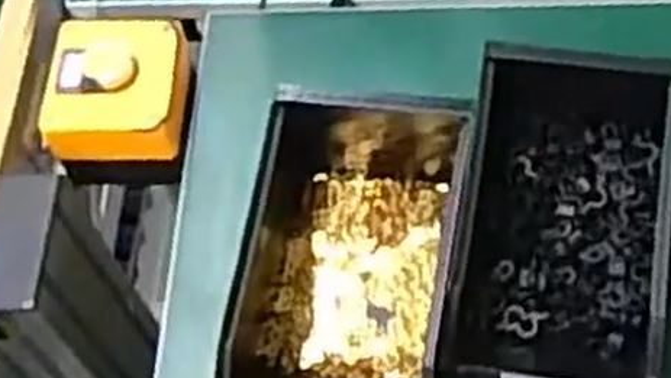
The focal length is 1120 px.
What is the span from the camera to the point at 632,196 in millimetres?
583

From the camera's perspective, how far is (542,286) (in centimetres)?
56.5

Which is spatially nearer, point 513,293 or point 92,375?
point 513,293

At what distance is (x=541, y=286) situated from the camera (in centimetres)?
56.5

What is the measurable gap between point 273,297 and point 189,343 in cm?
4.8

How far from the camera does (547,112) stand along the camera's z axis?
595mm

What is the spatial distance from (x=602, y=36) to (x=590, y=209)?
14.8 cm

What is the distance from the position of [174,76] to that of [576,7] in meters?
0.247

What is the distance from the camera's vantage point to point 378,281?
593 mm

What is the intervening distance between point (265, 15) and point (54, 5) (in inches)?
5.10

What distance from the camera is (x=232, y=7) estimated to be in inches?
27.88

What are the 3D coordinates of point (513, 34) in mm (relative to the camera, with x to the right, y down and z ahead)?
(110, -96, 685)

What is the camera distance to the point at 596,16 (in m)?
0.685

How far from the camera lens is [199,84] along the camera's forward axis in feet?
2.234

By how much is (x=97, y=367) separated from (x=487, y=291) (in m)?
0.228

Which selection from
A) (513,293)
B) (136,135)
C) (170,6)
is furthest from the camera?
(170,6)

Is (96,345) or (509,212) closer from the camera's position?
(509,212)

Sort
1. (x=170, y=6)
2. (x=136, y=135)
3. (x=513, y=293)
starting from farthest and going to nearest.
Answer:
(x=170, y=6) → (x=136, y=135) → (x=513, y=293)

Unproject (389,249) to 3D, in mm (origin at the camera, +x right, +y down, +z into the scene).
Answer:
(29, 32, 600)

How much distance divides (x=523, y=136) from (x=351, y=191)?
9.9 centimetres

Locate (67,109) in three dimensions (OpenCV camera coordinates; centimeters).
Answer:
(-14.6, -4.4, 63.2)

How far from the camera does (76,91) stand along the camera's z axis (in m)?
0.636

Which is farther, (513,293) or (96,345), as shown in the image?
(96,345)
